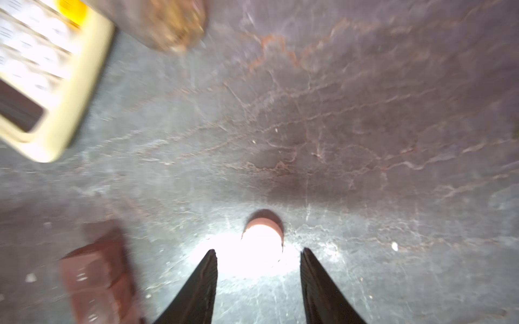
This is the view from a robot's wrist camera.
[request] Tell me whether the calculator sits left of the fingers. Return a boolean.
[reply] true
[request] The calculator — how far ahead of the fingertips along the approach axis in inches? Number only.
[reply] 3
